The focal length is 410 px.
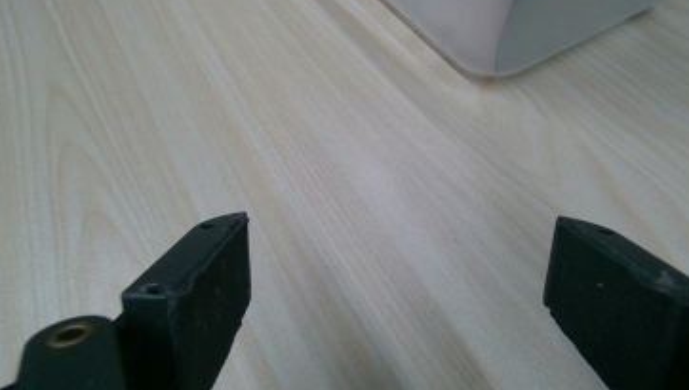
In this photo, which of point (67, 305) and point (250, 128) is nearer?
point (67, 305)

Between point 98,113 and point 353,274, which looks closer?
point 353,274

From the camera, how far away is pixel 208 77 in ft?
0.693

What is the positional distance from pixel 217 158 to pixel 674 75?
21.6cm

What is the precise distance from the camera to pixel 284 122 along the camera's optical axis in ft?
0.627

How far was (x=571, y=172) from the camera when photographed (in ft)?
0.547

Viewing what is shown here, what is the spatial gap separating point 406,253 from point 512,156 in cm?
6.4

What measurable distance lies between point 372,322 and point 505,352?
0.045 m

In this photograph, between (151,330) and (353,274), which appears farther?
(353,274)

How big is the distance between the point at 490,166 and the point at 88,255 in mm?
164

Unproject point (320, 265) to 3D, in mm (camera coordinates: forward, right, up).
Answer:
(152, -9, -26)

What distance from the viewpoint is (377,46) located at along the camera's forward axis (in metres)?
0.215

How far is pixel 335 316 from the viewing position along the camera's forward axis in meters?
0.142

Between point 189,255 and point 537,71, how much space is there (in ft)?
0.613

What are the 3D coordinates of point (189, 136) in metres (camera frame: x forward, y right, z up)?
(0.191, -0.070, 0.027)

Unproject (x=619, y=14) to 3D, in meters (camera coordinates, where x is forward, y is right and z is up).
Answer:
(0.202, 0.136, 0.089)

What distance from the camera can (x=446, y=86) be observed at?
0.197 meters

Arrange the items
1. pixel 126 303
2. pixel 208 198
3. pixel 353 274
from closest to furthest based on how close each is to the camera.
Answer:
pixel 126 303, pixel 353 274, pixel 208 198

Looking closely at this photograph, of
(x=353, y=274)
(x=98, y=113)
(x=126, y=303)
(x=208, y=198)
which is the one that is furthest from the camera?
(x=98, y=113)

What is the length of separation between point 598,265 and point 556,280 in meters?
0.014

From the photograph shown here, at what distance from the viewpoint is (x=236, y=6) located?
241 millimetres

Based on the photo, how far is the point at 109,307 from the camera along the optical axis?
0.149 meters

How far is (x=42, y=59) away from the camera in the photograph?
0.227 m
